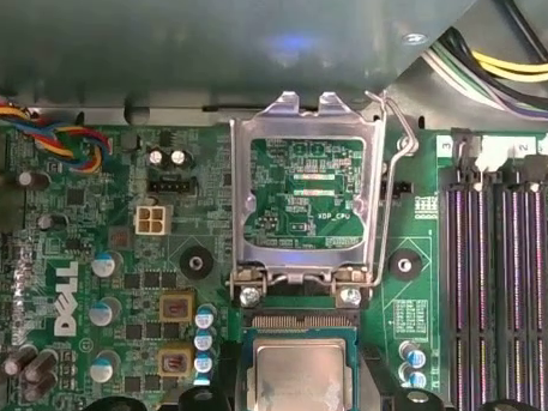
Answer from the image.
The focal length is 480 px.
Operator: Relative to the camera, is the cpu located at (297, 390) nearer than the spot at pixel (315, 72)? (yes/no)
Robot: no
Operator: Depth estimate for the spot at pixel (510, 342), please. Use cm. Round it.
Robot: 17 cm
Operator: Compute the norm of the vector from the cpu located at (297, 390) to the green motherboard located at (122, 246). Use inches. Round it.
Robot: 3 in
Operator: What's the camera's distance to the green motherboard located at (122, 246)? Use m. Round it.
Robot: 0.17 m
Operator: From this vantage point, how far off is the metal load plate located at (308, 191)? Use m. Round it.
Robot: 0.17 m
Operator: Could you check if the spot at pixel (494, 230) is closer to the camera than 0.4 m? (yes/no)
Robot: yes
